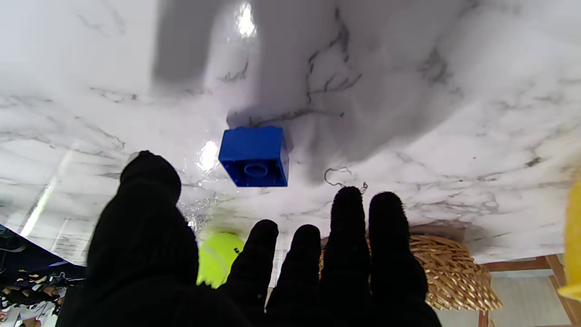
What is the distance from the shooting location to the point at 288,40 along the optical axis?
0.301 feet

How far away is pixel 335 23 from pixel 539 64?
81 mm

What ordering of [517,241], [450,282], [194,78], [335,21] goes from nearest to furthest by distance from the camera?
[335,21], [194,78], [450,282], [517,241]

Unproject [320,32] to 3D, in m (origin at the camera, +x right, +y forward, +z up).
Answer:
(0.013, 0.088, 0.051)

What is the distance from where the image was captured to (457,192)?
0.188 meters

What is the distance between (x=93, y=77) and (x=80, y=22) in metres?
0.028

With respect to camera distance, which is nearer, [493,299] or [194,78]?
[194,78]

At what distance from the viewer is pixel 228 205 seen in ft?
0.789

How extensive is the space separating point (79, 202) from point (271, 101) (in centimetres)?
26.5

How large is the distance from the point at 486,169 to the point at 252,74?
0.518 ft

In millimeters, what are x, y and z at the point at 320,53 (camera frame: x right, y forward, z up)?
(14, 96, 46)

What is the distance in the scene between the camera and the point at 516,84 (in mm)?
102

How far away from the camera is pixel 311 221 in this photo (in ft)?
0.880

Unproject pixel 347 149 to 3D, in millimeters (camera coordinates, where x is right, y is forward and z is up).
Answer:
(38, 149, 15)

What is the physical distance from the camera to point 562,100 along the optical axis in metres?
0.107

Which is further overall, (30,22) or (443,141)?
(443,141)

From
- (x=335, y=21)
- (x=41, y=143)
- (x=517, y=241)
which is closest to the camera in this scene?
(x=335, y=21)

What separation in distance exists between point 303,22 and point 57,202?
0.322m

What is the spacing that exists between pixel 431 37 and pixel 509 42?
28mm

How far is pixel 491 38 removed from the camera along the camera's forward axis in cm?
8.6

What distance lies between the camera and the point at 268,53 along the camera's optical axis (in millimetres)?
97

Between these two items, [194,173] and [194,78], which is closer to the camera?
[194,78]

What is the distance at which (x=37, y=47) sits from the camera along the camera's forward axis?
100 millimetres
